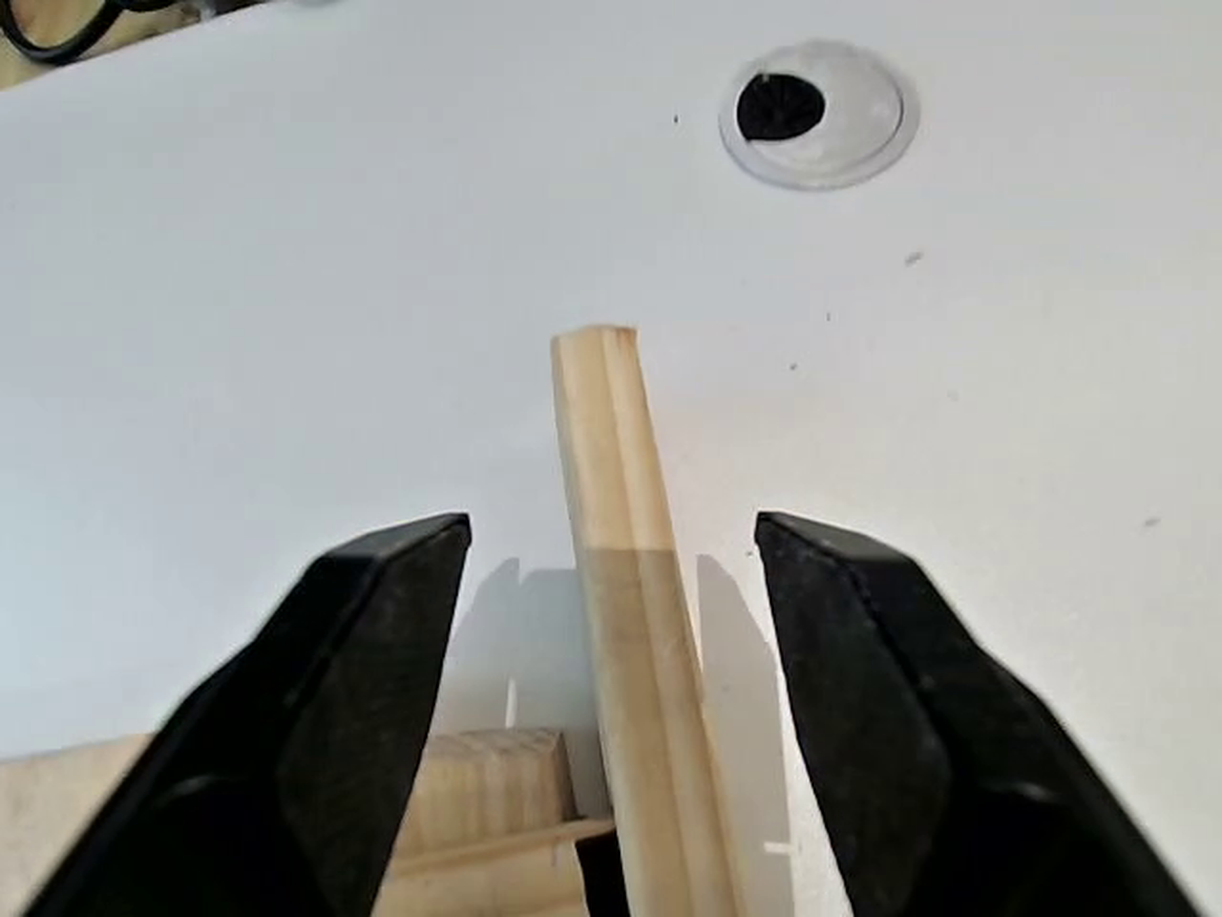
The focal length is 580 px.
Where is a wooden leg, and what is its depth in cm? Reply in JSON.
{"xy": [625, 480], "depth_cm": 11.4}
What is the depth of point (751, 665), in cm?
13.5
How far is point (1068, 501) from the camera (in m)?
0.137
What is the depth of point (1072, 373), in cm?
14.5
